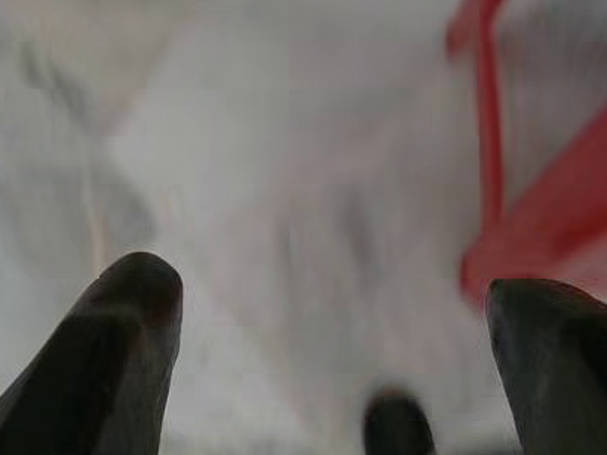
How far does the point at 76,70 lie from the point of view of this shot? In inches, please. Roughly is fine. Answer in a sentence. It's about 30 inches away.
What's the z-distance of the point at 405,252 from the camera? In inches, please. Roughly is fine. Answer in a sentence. It's roughly 26 inches from the lens.
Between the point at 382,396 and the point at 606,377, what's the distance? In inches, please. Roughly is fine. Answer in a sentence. It's about 23 inches.
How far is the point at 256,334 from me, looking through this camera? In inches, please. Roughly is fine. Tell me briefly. Close to 26 inches.
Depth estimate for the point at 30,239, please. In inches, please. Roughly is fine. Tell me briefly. 28 inches, roughly.
